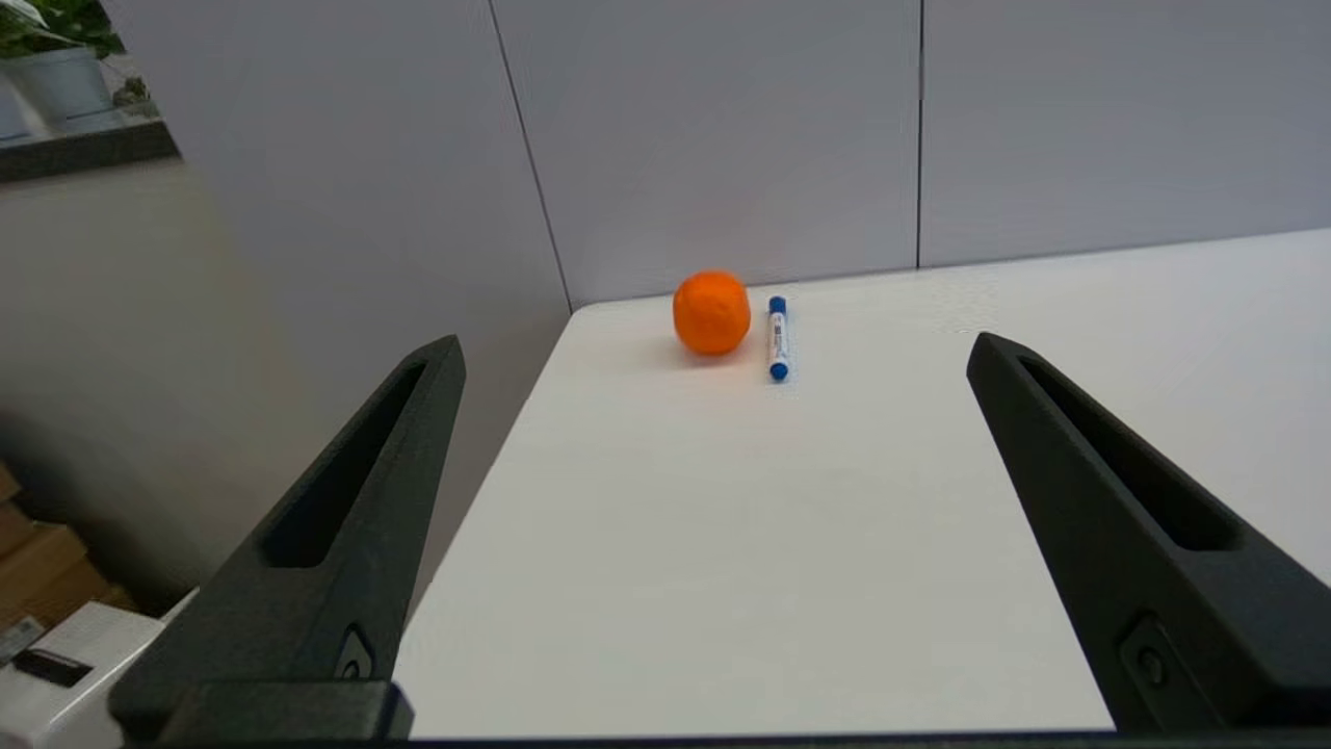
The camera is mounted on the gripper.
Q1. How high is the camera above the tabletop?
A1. 31.4 centimetres

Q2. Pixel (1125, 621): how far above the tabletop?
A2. 23.9 centimetres

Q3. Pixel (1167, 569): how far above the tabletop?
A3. 25.0 centimetres

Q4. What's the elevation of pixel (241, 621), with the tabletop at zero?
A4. 26.7 centimetres

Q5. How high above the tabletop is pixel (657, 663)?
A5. 0.0 centimetres

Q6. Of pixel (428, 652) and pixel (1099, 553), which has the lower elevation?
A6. pixel (428, 652)

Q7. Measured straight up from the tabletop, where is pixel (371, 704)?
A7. 26.5 centimetres

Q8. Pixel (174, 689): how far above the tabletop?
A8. 26.8 centimetres

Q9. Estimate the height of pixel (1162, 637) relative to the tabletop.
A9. 24.3 centimetres

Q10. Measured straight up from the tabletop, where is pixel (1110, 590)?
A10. 24.0 centimetres

